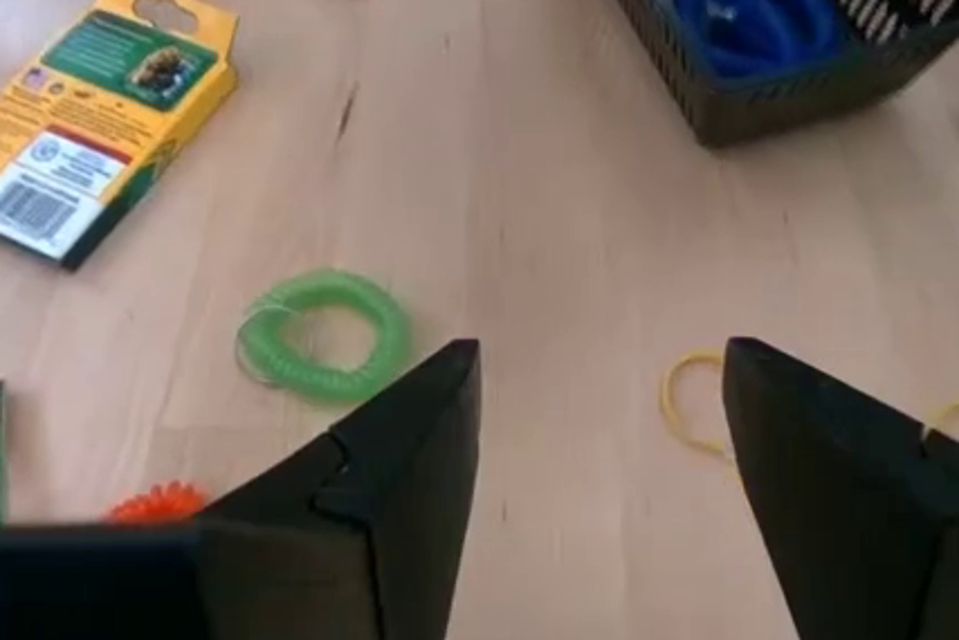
Determine which is closer to the fingertips between the green coil and the yellow crayon box at 55,160. Tell me briefly.
=> Nearer: the green coil
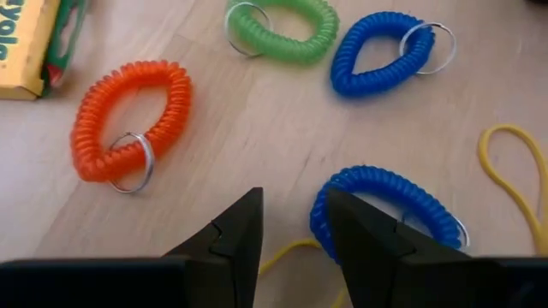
Determine which is closer to the fingertips between the green coil at 288,50 and the blue coil at 385,24. Tell me briefly.
=> Nearer: the green coil
